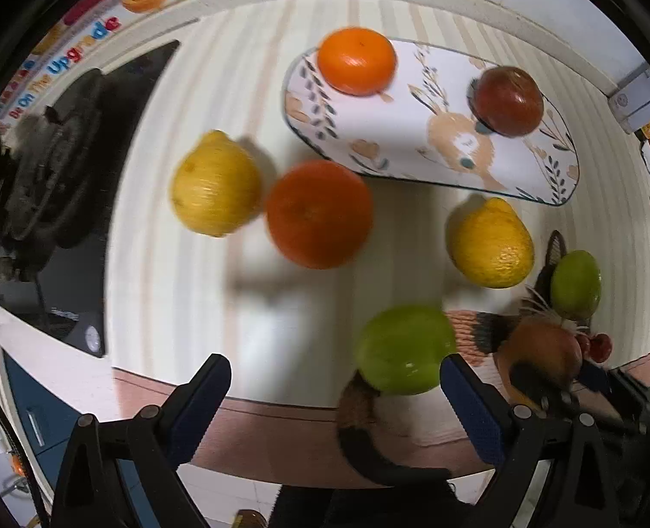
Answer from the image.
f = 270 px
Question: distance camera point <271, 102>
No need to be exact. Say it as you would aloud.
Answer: Twenty centimetres

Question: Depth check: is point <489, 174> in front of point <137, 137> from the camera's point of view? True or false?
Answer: True

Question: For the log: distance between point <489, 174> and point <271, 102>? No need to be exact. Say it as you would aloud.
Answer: Nineteen centimetres

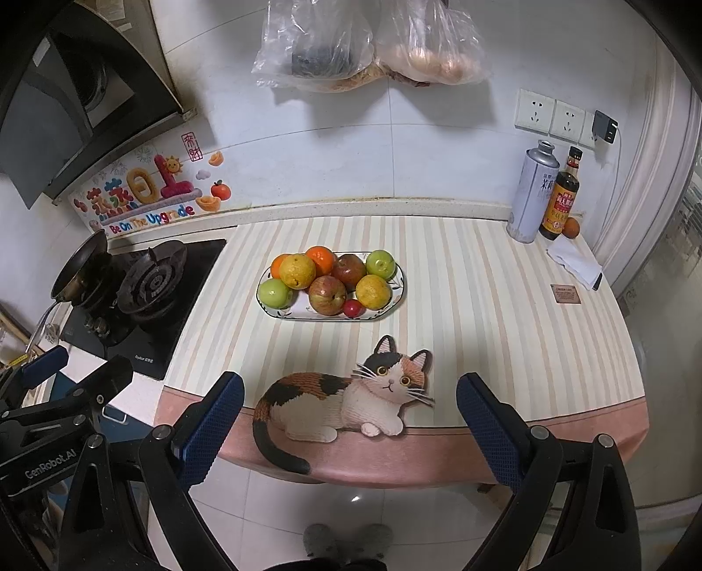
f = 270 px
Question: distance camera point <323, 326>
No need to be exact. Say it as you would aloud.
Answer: Forty-seven centimetres

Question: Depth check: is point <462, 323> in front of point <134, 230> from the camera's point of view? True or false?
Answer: True

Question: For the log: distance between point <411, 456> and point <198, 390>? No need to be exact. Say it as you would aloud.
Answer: Thirty-eight centimetres

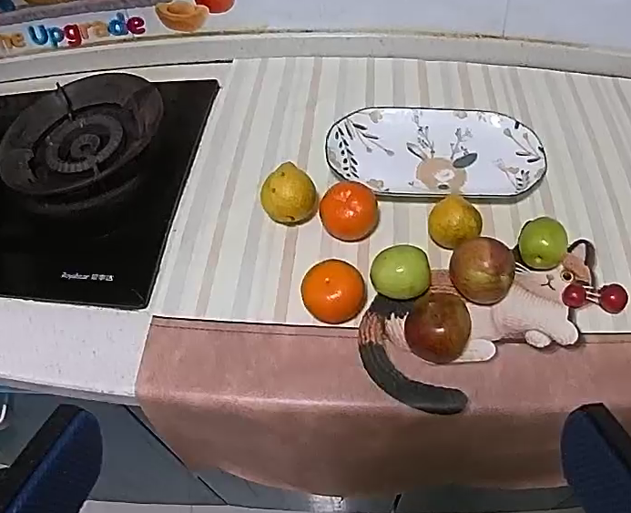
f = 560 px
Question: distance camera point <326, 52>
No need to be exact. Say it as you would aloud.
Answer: Eighty-four centimetres

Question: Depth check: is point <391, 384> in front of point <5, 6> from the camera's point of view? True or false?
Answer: True

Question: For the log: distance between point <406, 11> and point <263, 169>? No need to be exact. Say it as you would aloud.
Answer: Thirty-four centimetres

